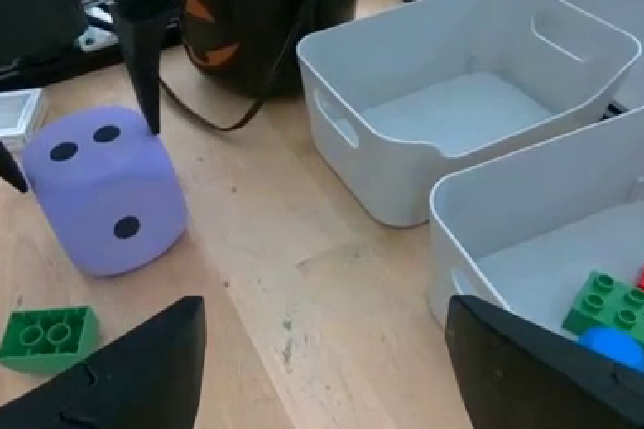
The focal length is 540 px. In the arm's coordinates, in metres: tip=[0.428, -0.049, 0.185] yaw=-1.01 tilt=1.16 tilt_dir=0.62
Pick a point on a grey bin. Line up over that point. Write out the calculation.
Grey bin: at (469, 81)
Going straight down, the gripper lands: below the image
Error right in the image ≈ 0.137 m
Error up in the image ≈ 0.345 m
Image right, in the arm's axes = (cos(yaw), sin(yaw)) = (cos(-1.01), sin(-1.01)) = (0.532, -0.847)
Image up, in the arm's axes = (-sin(yaw), cos(yaw)) = (0.847, 0.532)
Move = error right × image right + error up × image up = 0.137 × (0.532, -0.847) + 0.345 × (0.847, 0.532) = (0.365, 0.068) m
New position = tip + move = (0.428, -0.049) + (0.365, 0.068) = (0.793, 0.019) m
Distance to move = √(0.365² + 0.068²) = 0.371 m
Lined up before moving (within 0.02 m)? 0.371 ≥ 0.02, so no
